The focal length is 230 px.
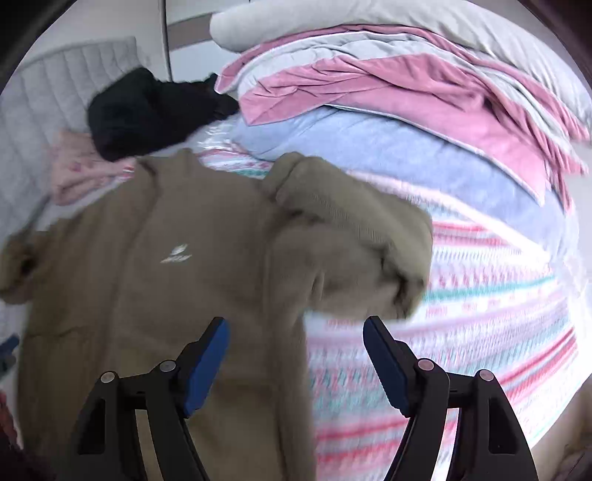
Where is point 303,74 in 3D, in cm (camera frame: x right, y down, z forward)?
(1.4, -31.8, 29.7)

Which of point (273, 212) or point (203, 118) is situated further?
point (203, 118)

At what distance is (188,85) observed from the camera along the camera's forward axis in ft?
1.767

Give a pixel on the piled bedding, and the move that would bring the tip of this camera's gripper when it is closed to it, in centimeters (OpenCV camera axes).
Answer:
[407,103], offset (18.4, -29.4, 15.0)

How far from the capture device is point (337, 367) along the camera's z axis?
0.767 ft

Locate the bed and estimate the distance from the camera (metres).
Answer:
(481, 315), 0.273 metres

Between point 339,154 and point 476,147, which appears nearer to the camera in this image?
point 476,147

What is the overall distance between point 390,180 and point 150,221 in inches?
17.67

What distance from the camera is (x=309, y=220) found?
0.986ft

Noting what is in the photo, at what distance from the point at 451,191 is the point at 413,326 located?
27.5cm

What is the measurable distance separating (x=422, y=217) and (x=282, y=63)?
14.46 inches

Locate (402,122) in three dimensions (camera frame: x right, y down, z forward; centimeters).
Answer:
(19.3, -24.7, 32.5)

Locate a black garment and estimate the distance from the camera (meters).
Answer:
[147, 110], 0.394 meters

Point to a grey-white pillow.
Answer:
(333, 14)

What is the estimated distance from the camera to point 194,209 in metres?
0.342

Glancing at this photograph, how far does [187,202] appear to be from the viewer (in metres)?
0.352

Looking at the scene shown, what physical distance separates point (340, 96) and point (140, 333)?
1.533 feet

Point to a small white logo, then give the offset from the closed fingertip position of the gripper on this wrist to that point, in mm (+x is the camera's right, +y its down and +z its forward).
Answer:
[175, 255], offset (-174, -41, 168)

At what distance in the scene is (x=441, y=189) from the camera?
35.8 cm

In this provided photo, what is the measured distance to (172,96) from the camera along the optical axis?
0.479m

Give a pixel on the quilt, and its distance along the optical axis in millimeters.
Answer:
(394,133), 340 millimeters

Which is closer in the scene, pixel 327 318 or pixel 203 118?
pixel 327 318

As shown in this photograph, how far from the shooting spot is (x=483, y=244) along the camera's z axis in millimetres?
350
